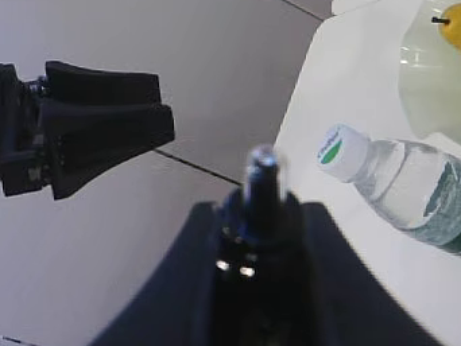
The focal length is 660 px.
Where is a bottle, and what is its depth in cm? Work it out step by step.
Location: (430, 195)
Edges: (420, 239), (460, 160)
Size in the image = √((460 - 420)² + (239 - 160)²) = 89 px
Real size ≈ 5.7 cm
Depth = focal length · real size / size in the image = 660 · 5.7 / 89 = 42.3 cm
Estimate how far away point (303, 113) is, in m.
0.892
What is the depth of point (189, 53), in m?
1.377
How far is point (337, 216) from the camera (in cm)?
71.1
